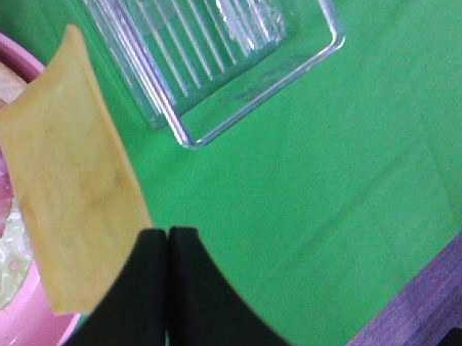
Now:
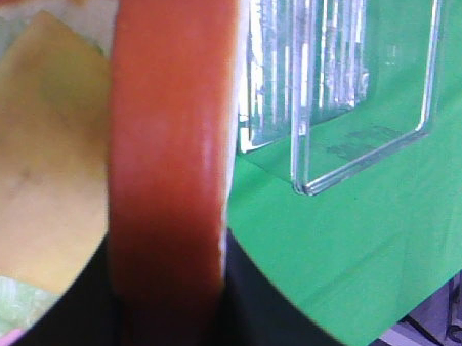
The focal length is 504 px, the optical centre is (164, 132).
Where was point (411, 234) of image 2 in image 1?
[433, 140]
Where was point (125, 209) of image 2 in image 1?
moved
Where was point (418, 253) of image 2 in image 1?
[455, 155]
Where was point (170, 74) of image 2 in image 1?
out of view
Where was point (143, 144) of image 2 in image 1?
out of view
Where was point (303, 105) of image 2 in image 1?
[160, 73]
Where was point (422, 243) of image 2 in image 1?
[456, 143]
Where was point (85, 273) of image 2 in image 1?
on the gripper
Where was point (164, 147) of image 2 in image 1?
out of view
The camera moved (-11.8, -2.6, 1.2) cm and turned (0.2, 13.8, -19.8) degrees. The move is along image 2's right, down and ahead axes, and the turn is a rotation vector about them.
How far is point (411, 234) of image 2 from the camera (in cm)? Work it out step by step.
Match in image 1: (433, 140)
Lens distortion: small
Without the rotation = (433, 140) rotated by (-0.2, -13.8, 19.8) degrees = (278, 204)
Disparity in x = 278 - 411 = -133 px
Pixels from centre = 278 - 164 = 114 px
Depth = (focal length · move right - pixels from centre · move ahead) / disparity = (504 · (-11.8) - 114 · 1.2) / (-133) = (-5947.2 - 136.8) / (-133) = -6084 / (-133) = 45.7 cm
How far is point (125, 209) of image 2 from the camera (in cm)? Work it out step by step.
Match in image 1: it moved, so can't triangulate
Depth ≈ 8.1 cm
